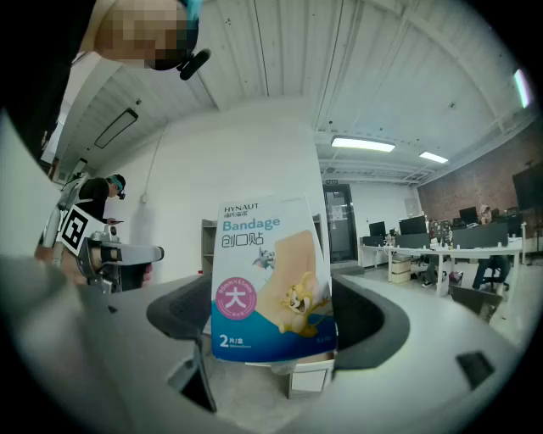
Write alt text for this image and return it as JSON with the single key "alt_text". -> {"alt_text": "Wide-angle gripper view of a white and blue bandage box with cartoon characters, in an office with desks and monitors."}
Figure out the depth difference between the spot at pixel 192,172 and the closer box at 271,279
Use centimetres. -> 106.0 cm
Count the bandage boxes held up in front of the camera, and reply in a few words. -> One bandage box
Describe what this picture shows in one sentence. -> A fisheye view of a bright office shows a bandage box with cartoon characters held between dark gripper pads, with people wearing headgear on the left and desks with monitors on the right.
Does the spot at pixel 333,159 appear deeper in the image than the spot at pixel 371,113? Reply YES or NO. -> YES
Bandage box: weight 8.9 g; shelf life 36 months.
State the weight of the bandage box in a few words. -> 8.9 g
